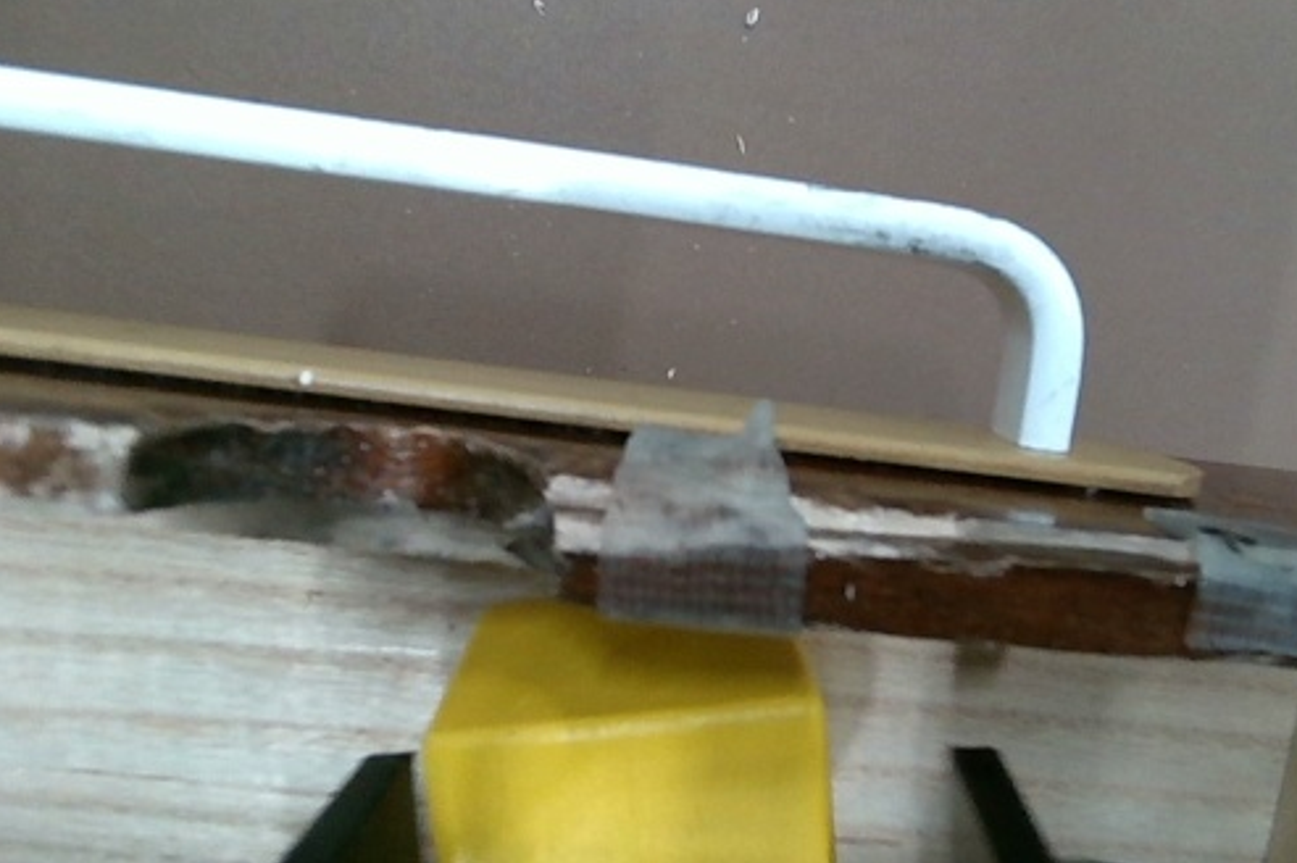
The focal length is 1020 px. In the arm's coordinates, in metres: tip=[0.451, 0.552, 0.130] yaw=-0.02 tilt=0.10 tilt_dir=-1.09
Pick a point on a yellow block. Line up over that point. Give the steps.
Yellow block: at (632, 835)
Where the gripper would land: (683, 777)
Offset right in the picture: about -0.005 m
Offset up in the picture: about 0.019 m (as if seen from straight overhead; perspective puts the point's pixel below the landing spot)
Picture right, in the arm's axes = (cos(yaw), sin(yaw)) = (cos(-0.02), sin(-0.02)) = (1.000, -0.020)
Picture up, in the arm's axes = (-sin(yaw), cos(yaw)) = (0.020, 1.000)
Move = offset right * picture right + offset up * picture up = -0.005 * (1.000, -0.020) + 0.019 * (0.020, 1.000) = (-0.005, 0.019) m
New position = tip + move = (0.451, 0.552) + (-0.005, 0.019) = (0.446, 0.571) m
Length of the move = sqrt((-0.005)^2 + 0.019^2) = 0.01965 m
Lined up before moving (within 0.02 m)? 0.01965 < 0.02, so yes
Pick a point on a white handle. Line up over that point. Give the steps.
White handle: at (538, 169)
Where the gripper would land: (683, 777)
Offset right in the picture: about -0.016 m
Offset up in the picture: about 0.096 m
Picture right, in the arm's axes = (cos(yaw), sin(yaw)) = (cos(-0.02), sin(-0.02)) = (1.000, -0.020)
Picture up, in the arm's axes = (-sin(yaw), cos(yaw)) = (0.020, 1.000)
Move = offset right * picture right + offset up * picture up = -0.016 * (1.000, -0.020) + 0.096 * (0.020, 1.000) = (-0.014, 0.096) m
New position = tip + move = (0.451, 0.552) + (-0.014, 0.096) = (0.437, 0.648) m
Length of the move = sqrt((-0.014)^2 + 0.096^2) = 0.097 m
Lined up before moving (within 0.02 m)? 0.097 >= 0.02, so no
